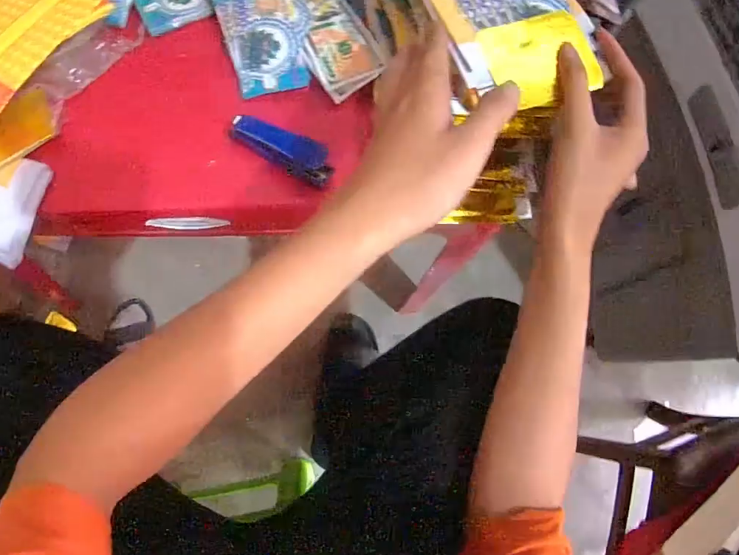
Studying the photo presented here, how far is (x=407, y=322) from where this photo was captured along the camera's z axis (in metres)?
0.84

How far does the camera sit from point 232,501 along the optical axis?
69.1cm

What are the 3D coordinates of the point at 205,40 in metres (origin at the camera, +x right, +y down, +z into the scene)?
(-0.142, -0.226, 0.369)

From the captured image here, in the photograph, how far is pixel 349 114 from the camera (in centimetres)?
38.3

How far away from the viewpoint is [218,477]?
71.8 centimetres

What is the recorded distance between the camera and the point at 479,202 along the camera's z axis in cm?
38.5

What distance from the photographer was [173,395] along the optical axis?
204mm

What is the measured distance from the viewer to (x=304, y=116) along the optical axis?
378 millimetres

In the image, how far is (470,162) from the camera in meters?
0.25

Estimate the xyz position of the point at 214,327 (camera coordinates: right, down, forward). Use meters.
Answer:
(-0.075, 0.025, 0.212)

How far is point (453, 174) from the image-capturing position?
0.24 meters
